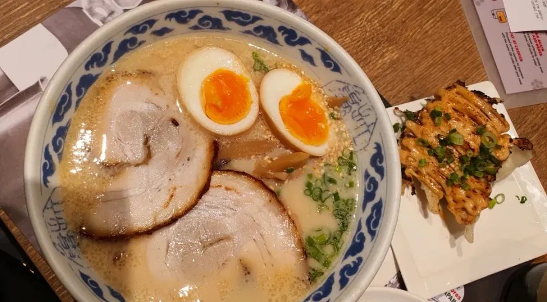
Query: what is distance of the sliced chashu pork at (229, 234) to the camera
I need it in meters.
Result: The sliced chashu pork at (229, 234) sits about 0.261 m away.
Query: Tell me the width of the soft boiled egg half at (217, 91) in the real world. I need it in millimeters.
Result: About 41 mm.
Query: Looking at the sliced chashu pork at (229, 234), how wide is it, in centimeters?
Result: That'd be about 8.5 cm.
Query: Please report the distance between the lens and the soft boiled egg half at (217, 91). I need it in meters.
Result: Somewhere near 0.264 m.
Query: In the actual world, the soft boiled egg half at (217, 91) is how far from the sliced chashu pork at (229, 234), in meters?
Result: Best guess: 0.084 m.
